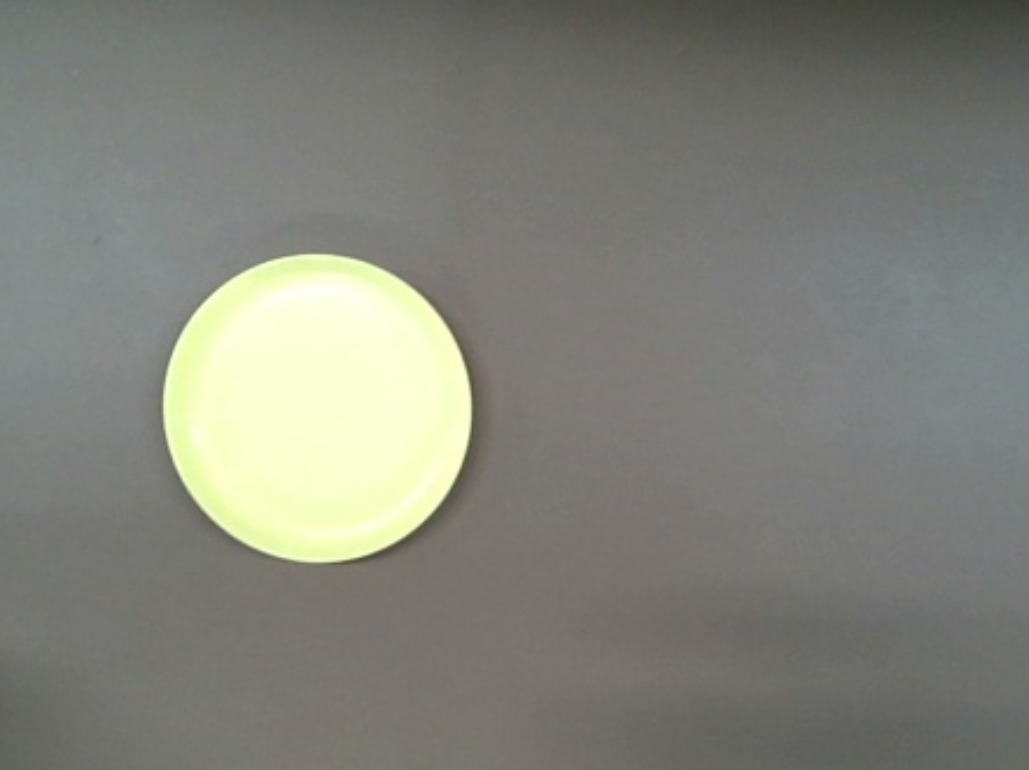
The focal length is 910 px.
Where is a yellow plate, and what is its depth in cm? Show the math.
Location: (318, 395)
Endpoints: (164, 408), (470, 408)
Size in the image = 470 - 164 = 306 px
Actual size ~ 18.4 cm
Depth = focal length * actual size / size in the image = 910 * 18.4 / 306 = 54.7 cm
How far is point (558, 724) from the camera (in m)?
0.57
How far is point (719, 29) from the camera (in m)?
0.54
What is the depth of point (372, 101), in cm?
54.2
